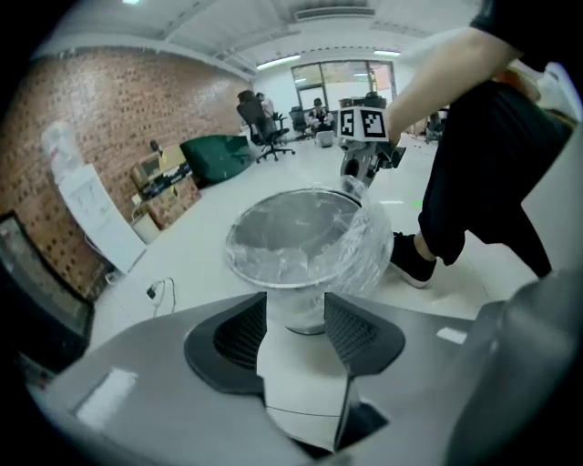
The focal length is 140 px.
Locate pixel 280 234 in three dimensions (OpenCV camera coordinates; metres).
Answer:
(-0.031, 0.012, 0.309)

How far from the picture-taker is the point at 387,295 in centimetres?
36.2

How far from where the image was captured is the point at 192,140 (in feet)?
4.01

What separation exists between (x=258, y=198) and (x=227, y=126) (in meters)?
2.72

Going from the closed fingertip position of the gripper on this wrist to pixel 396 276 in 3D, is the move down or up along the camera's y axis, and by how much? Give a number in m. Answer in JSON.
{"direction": "down", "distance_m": 0.110}

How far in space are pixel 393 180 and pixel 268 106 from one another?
3.82 meters

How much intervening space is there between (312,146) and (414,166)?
80.21 inches

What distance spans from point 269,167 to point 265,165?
26.5cm

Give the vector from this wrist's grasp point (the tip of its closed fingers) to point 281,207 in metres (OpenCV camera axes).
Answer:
(-0.038, -0.102, 0.204)

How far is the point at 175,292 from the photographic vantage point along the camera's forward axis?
1.605ft

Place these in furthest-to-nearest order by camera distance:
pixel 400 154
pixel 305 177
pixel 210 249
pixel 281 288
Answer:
pixel 305 177, pixel 210 249, pixel 400 154, pixel 281 288

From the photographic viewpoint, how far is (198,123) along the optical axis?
1.71 m

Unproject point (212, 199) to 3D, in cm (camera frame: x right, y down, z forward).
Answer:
(-85.5, -30.9, 131.4)

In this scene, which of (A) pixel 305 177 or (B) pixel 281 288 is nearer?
(B) pixel 281 288

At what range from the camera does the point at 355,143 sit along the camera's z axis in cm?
23.9

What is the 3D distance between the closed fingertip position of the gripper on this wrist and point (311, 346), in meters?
0.33

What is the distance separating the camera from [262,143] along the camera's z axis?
6.574 feet

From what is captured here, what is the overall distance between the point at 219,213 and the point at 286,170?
36.30 inches

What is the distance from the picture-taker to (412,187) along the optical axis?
31.20 inches

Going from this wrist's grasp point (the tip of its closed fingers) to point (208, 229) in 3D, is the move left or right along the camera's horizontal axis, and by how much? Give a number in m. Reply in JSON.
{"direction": "left", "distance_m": 0.595}

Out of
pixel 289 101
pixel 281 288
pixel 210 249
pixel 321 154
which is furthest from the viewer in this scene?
pixel 289 101

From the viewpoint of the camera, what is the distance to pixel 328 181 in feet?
3.55

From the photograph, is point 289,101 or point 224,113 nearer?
point 224,113

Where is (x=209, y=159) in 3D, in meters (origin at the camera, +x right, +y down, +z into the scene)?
(-1.130, -0.927, 1.553)

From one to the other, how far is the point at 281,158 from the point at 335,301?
2422 mm

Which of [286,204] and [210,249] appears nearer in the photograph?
[286,204]

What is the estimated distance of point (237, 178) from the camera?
173.9cm
